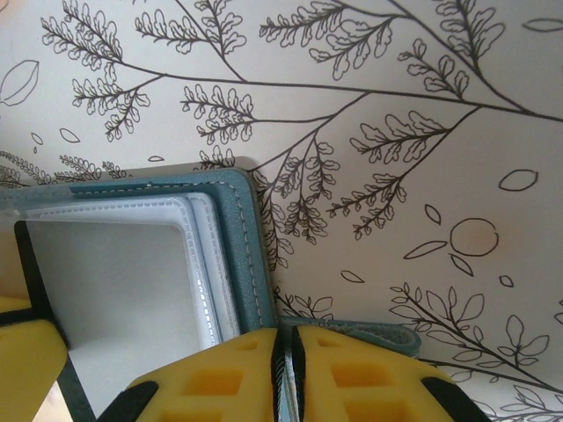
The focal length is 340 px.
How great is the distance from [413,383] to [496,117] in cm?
5.1

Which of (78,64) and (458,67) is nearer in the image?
(458,67)

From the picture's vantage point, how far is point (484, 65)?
6.1cm

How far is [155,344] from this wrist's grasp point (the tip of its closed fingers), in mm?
40

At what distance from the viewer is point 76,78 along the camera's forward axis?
9.0 centimetres

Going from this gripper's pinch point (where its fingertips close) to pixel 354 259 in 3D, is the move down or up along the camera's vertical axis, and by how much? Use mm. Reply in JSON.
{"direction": "up", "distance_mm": 24}

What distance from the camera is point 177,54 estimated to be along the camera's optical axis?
79 millimetres

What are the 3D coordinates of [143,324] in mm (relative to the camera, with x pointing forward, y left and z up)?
(98, 40, -33)

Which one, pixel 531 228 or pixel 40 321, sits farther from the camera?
pixel 40 321

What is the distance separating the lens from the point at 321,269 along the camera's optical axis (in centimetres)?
8.5

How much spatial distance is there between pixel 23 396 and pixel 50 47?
0.094 meters

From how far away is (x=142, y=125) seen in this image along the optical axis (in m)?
0.088

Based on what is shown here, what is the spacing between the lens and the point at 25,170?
107mm

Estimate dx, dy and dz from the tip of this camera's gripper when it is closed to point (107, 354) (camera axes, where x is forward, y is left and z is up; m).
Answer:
(0.013, 0.056, -0.010)

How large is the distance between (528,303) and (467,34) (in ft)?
0.182

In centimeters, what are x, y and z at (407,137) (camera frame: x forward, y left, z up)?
(6.9, -2.5, 1.5)

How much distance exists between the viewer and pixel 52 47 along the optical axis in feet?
0.292

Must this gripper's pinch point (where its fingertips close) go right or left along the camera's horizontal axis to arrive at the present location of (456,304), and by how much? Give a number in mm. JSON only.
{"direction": "right", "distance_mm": 38}

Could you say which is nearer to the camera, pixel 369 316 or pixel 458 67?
pixel 458 67

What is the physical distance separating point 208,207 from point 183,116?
2.3cm

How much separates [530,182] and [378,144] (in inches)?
1.14

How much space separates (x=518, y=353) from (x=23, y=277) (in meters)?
0.137

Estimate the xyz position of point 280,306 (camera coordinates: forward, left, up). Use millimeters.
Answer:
(92, 1, -26)

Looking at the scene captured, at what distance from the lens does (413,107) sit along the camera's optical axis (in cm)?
6.7

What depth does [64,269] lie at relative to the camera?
10.1cm
